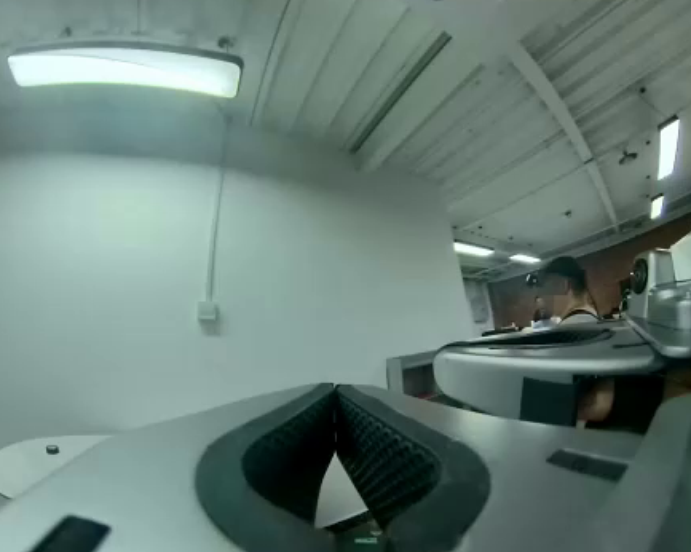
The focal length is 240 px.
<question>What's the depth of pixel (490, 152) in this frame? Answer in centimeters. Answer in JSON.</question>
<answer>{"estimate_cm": 188.5}</answer>
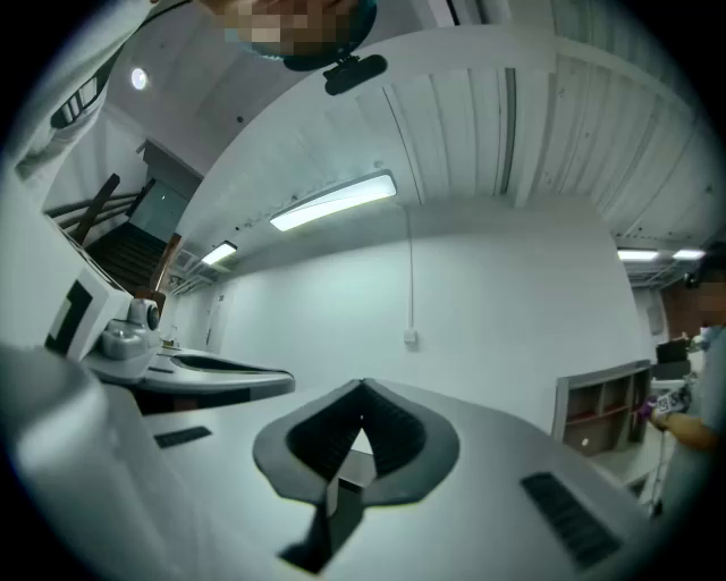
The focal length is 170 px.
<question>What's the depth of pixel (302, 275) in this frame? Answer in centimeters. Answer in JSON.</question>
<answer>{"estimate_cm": 190.0}</answer>
